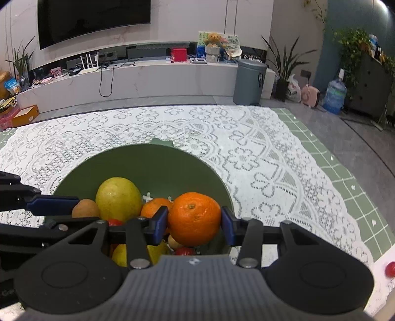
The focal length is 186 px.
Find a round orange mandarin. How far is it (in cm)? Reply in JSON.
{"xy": [194, 218], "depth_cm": 12.0}
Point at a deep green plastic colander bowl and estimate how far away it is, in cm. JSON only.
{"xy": [138, 158], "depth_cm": 23.3}
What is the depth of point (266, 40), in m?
1.489
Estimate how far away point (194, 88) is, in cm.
156.6
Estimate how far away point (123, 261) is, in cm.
13.4
